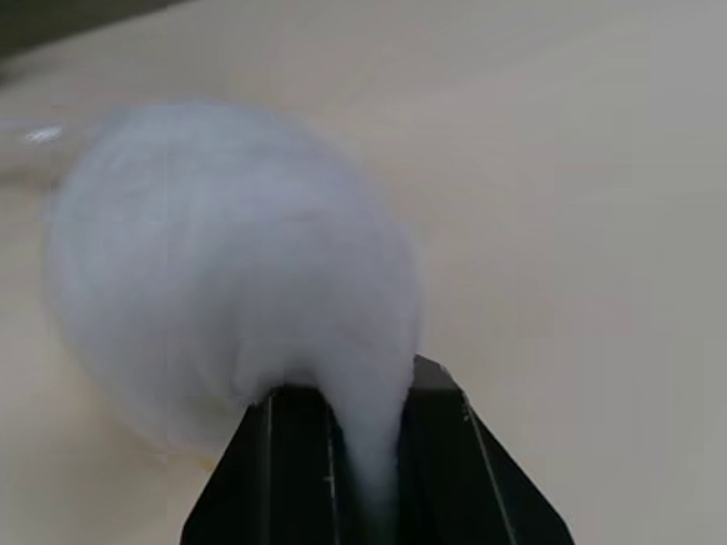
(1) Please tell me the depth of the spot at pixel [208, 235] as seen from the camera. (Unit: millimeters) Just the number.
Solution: 82
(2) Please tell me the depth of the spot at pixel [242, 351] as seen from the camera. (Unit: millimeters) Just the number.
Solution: 76
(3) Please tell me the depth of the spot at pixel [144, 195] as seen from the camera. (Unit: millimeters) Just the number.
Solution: 89
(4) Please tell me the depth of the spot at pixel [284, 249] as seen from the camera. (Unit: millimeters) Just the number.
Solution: 79
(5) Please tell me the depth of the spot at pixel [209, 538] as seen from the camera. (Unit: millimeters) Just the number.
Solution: 60
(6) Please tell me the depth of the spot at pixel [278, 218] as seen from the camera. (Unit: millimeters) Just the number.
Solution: 81
